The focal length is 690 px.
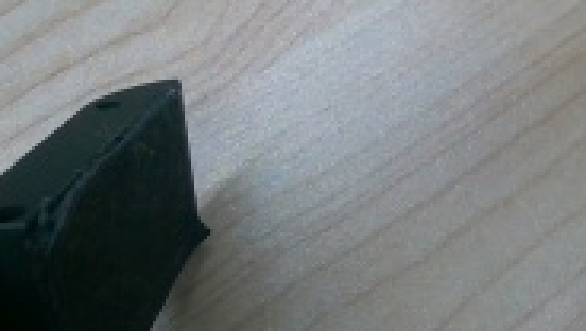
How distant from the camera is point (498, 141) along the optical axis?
104 mm

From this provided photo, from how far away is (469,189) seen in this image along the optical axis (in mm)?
102

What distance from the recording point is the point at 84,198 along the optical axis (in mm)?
65

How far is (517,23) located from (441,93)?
0.062 ft

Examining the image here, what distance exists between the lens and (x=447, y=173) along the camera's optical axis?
0.339 ft

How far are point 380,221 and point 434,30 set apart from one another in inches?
1.36

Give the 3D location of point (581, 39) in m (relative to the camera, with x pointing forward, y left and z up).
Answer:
(0.109, -0.048, 0.021)

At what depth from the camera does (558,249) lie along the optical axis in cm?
9.6

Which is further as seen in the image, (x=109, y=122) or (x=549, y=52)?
(x=549, y=52)

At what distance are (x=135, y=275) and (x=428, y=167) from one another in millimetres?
48

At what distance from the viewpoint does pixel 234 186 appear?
108mm

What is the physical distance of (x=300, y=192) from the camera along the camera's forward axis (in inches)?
4.16

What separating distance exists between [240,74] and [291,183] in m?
0.021

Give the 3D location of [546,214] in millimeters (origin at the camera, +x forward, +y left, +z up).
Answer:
(98, -38, -7)

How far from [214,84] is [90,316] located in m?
0.056

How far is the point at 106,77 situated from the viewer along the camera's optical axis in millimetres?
118

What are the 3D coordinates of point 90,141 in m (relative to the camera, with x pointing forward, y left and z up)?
(0.072, 0.019, 0.002)

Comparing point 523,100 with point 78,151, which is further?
point 523,100

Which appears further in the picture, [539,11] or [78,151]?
[539,11]

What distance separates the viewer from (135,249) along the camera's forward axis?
0.075m
